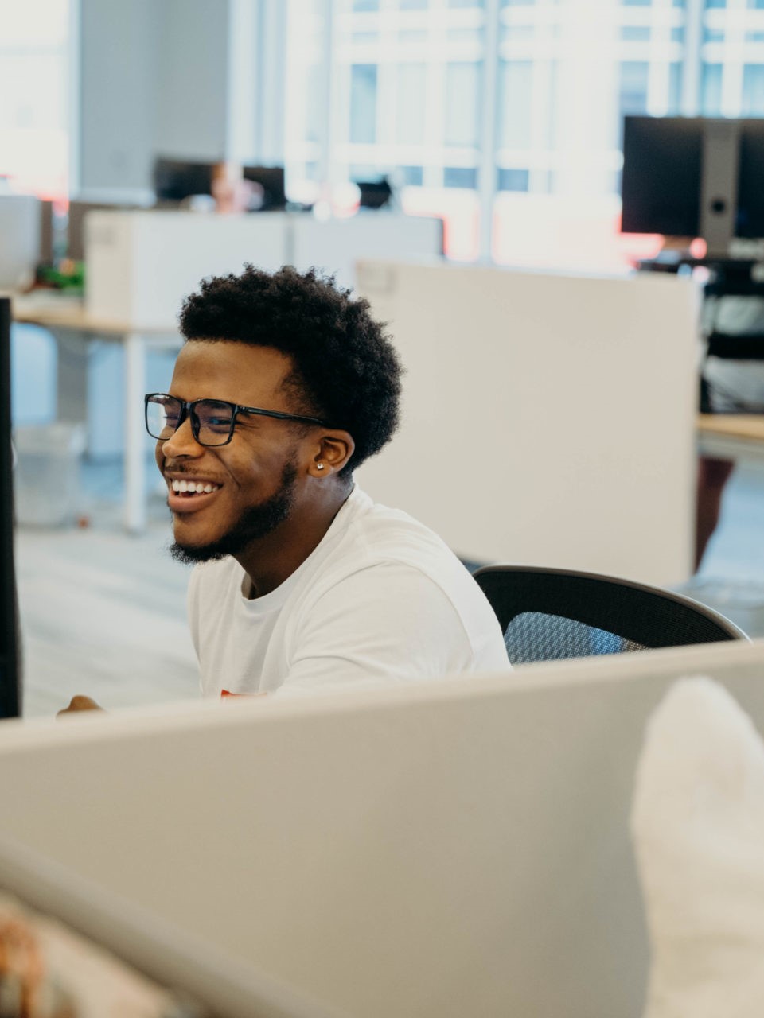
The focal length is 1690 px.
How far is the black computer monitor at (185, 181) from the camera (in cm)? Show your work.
Opposite edges: (153, 165), (218, 165)
Actual size ≈ 27.0 cm
Size in the image = 218 − 153 = 65 px
Distance from the camera = focal length × actual size / size in the image = 1690 × 27.0 / 65 = 702.0 cm
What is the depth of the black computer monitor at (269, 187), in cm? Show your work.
Opposite edges: (264, 166), (264, 210)
Actual size ≈ 18.3 cm
Size in the image = 210 − 166 = 44 px
Distance from the camera = focal length × actual size / size in the image = 1690 × 18.3 / 44 = 702.9 cm
